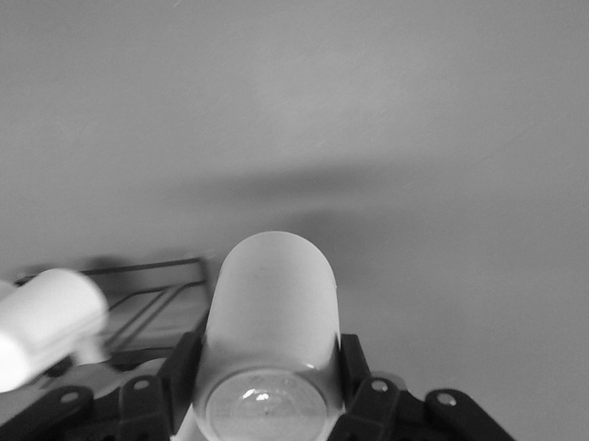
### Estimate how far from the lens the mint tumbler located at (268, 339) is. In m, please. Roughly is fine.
0.13

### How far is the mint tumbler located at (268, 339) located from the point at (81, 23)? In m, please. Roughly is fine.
0.38

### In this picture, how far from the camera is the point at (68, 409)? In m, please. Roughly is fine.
0.10

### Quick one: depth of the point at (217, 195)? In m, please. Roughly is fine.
0.38

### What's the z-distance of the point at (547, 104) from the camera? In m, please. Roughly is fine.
0.34

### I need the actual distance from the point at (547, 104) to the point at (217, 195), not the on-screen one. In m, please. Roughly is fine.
0.34

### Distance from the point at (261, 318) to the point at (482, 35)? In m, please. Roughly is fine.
0.34

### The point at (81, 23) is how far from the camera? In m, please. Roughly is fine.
0.35

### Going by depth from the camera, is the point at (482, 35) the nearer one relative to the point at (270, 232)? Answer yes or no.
No.

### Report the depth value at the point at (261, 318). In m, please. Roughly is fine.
0.14

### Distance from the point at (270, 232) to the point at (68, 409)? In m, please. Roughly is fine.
0.12

